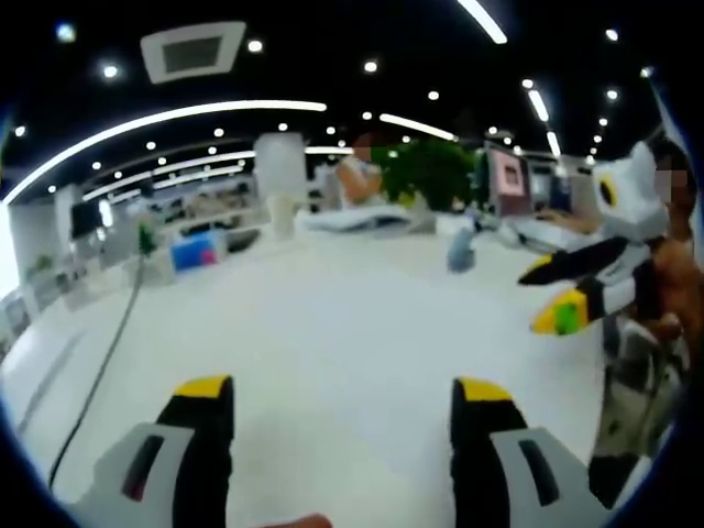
Depth check: is the white table @ (330,330) in front of pixel (235,272) from the camera's point of view? Reply YES or NO.
=> YES
How much distance lies between pixel (383,286) and pixel (177,158), point to point? (Unit: mm)
=> 6236
Give me the depth of pixel (421,395). (Unit: mm)
=> 132
How much distance separates the camera from pixel (166,363)? (Unit: mm)
=> 160
How much distance separates the camera from pixel (354,246)? (Unit: mm)
=> 498
Estimate how far from the lens pixel (177,158) is. (Unit: mm)
=> 4018
What's the length of the vector from pixel (235,272) to the white table @ (330,330)? (Unit: mm)
=> 273
Is it pixel (383,286) or pixel (253,389) that's closer to the camera?
=> pixel (253,389)
